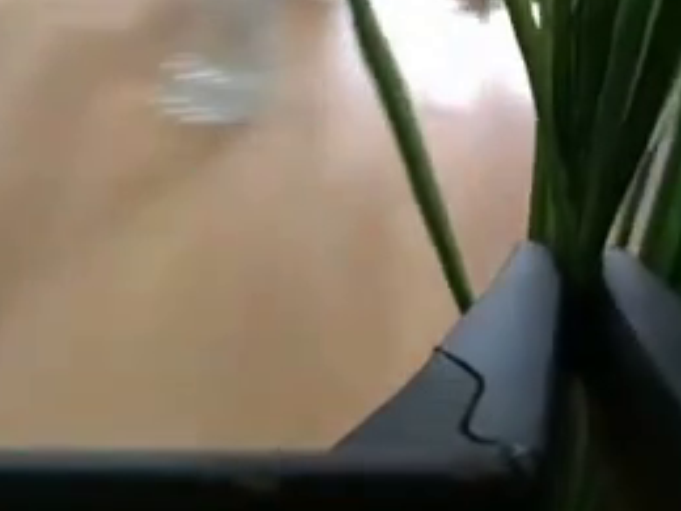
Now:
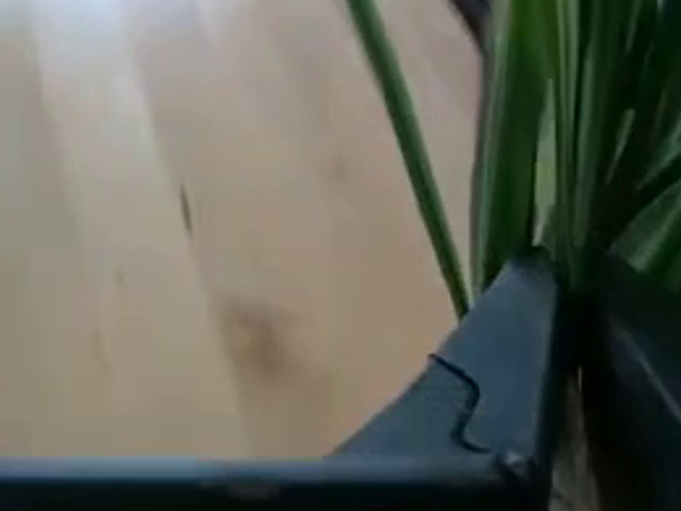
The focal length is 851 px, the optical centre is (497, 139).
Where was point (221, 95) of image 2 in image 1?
hidden
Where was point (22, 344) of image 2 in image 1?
hidden
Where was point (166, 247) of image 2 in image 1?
hidden
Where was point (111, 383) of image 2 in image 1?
out of view
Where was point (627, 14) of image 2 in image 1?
moved
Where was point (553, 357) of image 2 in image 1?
on the gripper
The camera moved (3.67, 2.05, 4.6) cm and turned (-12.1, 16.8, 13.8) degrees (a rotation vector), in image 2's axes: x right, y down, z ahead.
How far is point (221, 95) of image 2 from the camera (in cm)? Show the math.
Same point in image 1: hidden, so can't triangulate
Depth ≈ 48.8 cm
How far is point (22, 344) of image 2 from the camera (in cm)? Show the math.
Same point in image 1: hidden, so can't triangulate
Depth ≈ 34.5 cm
